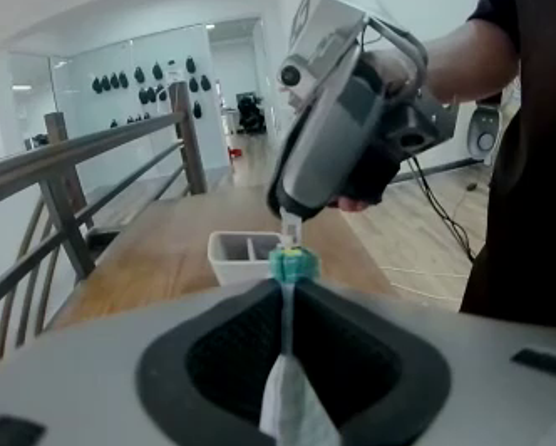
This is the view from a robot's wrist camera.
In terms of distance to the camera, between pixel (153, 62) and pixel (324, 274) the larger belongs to pixel (153, 62).
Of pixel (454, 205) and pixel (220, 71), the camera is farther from pixel (220, 71).
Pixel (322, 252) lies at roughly 52 cm from the camera.
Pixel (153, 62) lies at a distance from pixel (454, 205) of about 449 cm.
